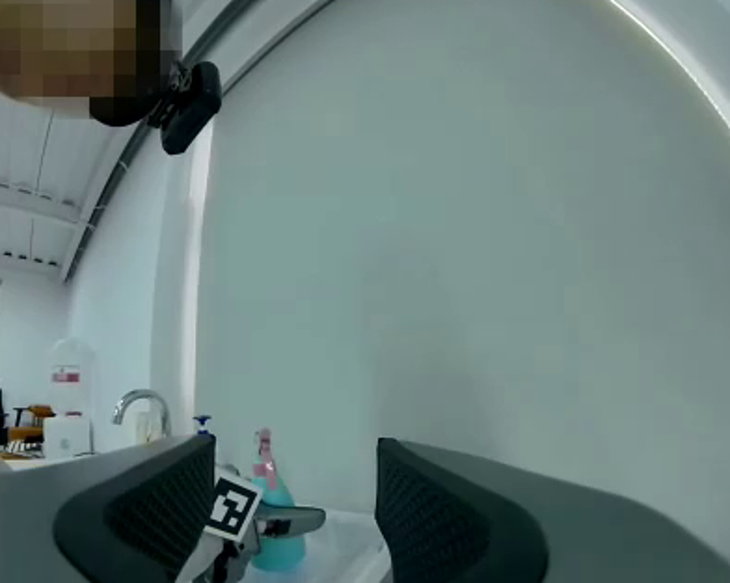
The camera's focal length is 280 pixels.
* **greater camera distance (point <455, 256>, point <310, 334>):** point <310, 334>
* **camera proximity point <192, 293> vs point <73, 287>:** point <192, 293>
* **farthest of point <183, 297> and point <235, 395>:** point <183, 297>
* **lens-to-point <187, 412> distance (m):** 0.79
